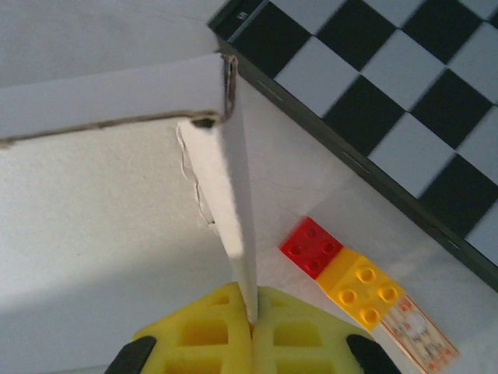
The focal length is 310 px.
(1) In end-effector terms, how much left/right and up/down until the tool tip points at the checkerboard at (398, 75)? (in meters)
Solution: 0.098 m right / 0.051 m up.
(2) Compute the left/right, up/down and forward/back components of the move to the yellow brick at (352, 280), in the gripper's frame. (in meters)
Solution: 0.059 m right / 0.052 m down / 0.066 m forward.
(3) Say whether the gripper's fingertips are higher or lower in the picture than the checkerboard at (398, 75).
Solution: Lower.
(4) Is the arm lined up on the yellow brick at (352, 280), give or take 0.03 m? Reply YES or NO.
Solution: NO.
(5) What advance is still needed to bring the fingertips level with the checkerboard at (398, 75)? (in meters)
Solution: About 0.143 m.
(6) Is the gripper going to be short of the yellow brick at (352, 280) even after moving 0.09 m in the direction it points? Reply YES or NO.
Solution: NO.
